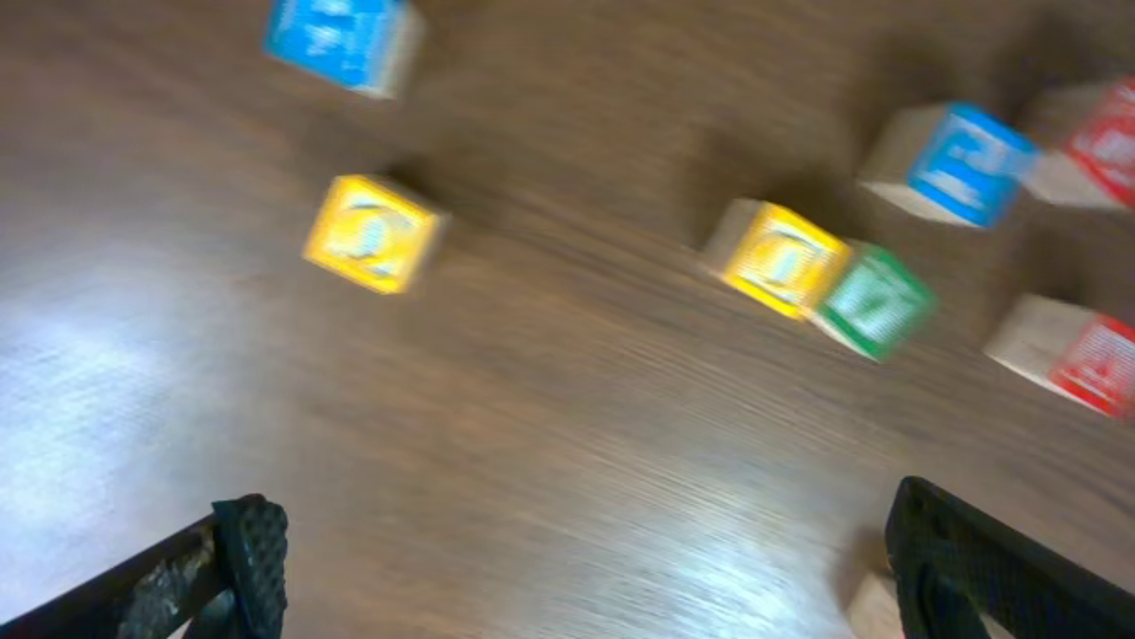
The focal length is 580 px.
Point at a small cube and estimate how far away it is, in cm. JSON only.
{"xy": [876, 304], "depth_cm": 19.9}
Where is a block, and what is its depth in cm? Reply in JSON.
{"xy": [376, 233], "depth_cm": 18.7}
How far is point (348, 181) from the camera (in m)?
0.183
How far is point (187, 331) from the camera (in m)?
0.224
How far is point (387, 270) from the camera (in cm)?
19.0
